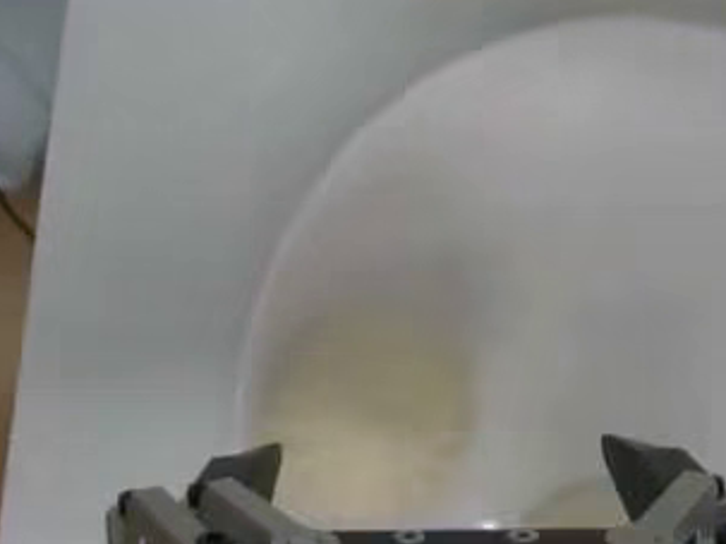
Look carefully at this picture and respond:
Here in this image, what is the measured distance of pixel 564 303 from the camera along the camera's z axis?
0.32m

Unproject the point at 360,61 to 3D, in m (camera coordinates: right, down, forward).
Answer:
(0.000, -0.088, 0.330)

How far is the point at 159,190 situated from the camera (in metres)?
0.33

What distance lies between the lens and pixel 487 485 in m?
0.32

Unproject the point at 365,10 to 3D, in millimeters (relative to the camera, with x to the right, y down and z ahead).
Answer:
(2, -109, 330)

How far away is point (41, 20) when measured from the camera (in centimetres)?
80.8

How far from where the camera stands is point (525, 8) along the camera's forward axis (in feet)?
1.08

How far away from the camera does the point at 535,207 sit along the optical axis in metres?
0.32

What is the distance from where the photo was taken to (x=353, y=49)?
1.082 ft

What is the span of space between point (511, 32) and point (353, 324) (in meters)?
0.14

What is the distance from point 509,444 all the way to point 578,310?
6.2cm

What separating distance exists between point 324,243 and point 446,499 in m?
0.12

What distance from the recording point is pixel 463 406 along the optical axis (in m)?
0.32

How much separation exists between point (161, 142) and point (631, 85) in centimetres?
19.2

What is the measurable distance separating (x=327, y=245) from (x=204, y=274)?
2.17 inches

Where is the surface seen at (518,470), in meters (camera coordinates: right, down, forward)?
(0.065, 0.082, 0.323)

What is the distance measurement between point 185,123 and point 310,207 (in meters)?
0.07

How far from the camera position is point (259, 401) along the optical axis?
0.31 metres
